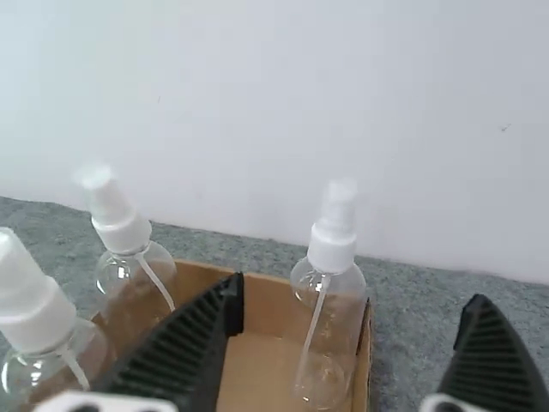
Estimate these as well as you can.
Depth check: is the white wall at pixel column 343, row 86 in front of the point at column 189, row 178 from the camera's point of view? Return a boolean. True
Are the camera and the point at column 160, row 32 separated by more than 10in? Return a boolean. True
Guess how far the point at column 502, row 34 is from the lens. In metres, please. It's about 0.334m away.
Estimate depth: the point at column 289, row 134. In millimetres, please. Estimated at 410mm.
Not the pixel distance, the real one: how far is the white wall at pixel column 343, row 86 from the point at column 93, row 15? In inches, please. Approximately 9.8in.
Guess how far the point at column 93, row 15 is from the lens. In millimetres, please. I'd estimate 369mm.
